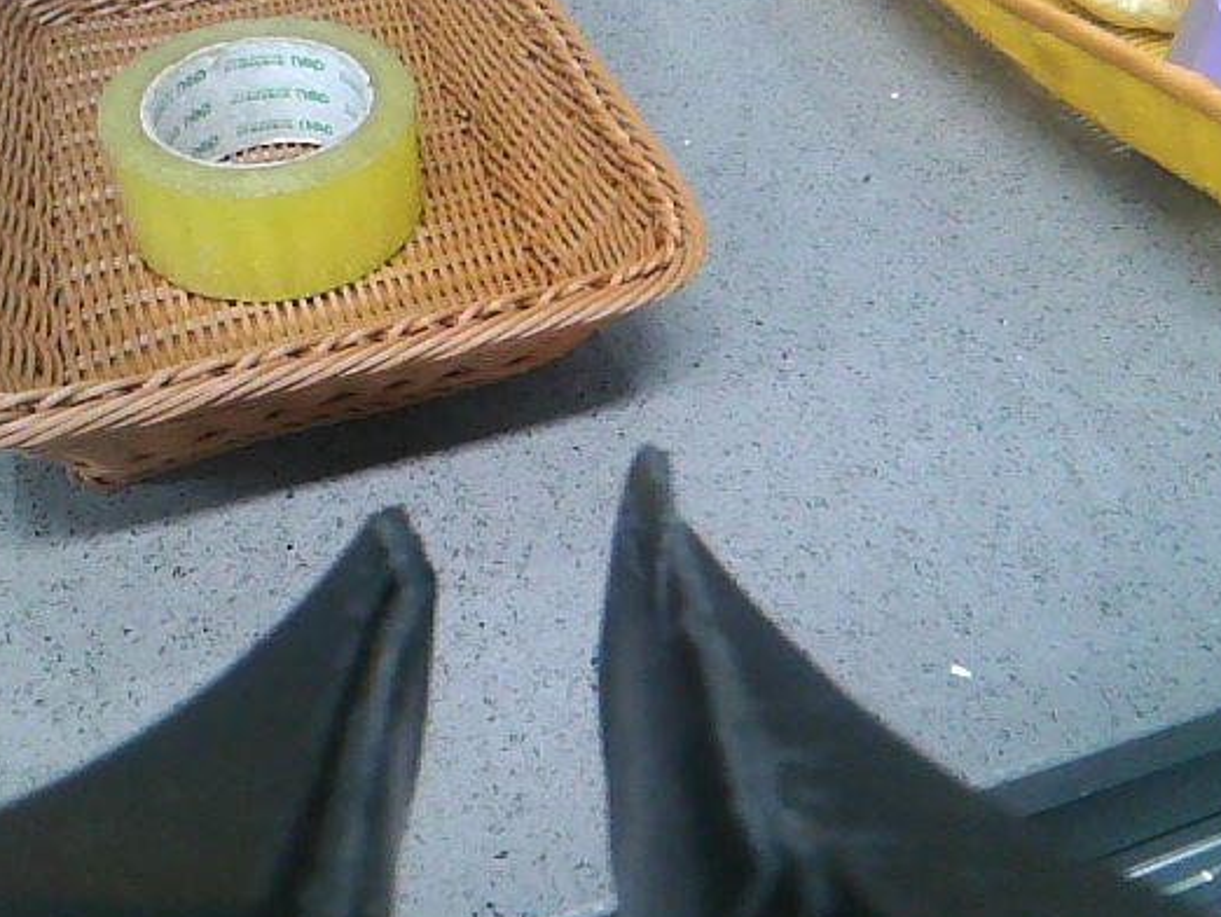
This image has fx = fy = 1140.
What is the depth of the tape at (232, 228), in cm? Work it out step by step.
True span ≈ 10.4 cm
Edge pixels: (112, 173), (417, 145)
Span in the image = sqrt((417 - 112)^2 + (173 - 145)^2) = 306 px
Distance from the camera = focal length * true span / span in the image = 1140 * 10.4 / 306 = 38.7 cm
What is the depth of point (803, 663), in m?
0.087
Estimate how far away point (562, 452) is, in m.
0.384
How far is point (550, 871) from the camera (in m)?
0.289
